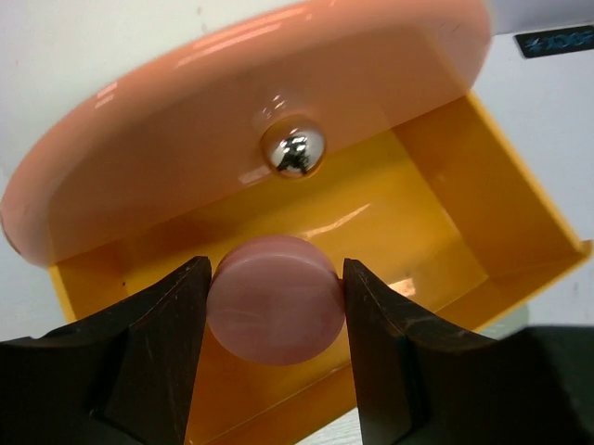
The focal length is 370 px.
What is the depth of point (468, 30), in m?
0.127
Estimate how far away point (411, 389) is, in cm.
6.5
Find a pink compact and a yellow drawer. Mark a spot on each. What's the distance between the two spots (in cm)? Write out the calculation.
Pink compact: pixel (276, 320), depth: about 14.1 cm
Yellow drawer: pixel (520, 185), depth: about 17.9 cm
Difference across the image: about 13.2 cm
Depth difference = 17.9 - 14.1 = 3.8 cm
Straight-line distance = sqrt(difference across the image^2 + depth difference^2) = sqrt(13.2^2 + 3.8^2) = 13.7 cm
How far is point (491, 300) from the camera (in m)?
0.182
